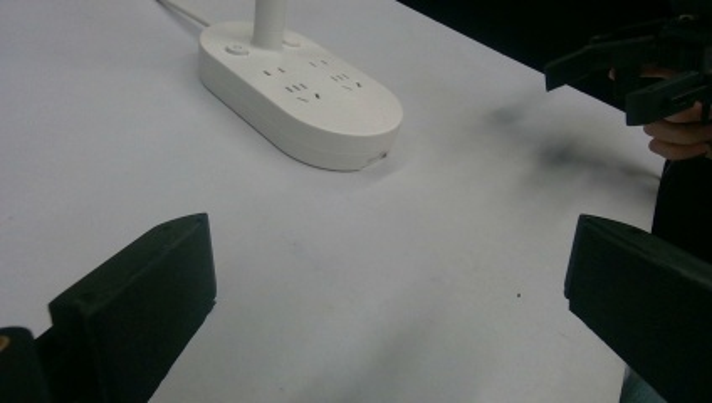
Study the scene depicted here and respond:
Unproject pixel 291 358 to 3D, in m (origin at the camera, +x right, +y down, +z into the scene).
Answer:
(-0.026, 0.064, 0.147)

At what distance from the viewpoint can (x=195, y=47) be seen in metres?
0.319

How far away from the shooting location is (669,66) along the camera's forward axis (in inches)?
10.99

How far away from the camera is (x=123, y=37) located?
0.985 feet

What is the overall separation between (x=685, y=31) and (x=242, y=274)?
13.82 inches

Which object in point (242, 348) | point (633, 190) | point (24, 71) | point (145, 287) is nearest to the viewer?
point (145, 287)

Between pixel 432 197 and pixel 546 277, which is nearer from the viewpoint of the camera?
pixel 546 277

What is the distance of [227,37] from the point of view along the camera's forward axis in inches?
10.98

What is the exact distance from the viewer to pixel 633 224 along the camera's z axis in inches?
11.51

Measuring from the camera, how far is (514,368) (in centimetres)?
17.0

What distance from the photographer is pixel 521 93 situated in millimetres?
448

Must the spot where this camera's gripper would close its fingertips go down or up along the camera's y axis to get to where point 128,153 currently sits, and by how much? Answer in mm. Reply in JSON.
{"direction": "up", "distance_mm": 34}

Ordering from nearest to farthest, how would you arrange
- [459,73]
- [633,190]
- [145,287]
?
[145,287] < [633,190] < [459,73]

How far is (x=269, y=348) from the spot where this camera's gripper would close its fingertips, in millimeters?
79

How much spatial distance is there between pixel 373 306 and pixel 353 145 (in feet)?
0.333

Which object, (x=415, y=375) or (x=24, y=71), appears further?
(x=24, y=71)

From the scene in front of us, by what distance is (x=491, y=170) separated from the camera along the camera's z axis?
11.62 inches

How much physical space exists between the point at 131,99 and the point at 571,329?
30.5 cm

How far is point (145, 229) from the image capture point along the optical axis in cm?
17.3

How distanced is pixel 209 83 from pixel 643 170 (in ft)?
1.397

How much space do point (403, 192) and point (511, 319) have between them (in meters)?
0.101

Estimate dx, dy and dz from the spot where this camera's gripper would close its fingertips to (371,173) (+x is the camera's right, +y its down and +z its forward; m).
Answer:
(0.002, -0.025, 0.139)

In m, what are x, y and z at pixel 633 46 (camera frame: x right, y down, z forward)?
(0.221, -0.122, 0.285)

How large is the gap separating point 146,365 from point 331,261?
127mm

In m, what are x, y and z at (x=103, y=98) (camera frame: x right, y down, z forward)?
(-0.164, -0.067, 0.236)

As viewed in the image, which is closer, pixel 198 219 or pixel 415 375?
pixel 198 219

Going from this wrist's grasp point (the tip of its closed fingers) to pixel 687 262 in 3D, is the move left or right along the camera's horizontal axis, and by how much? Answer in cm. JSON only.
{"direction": "right", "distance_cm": 4.9}
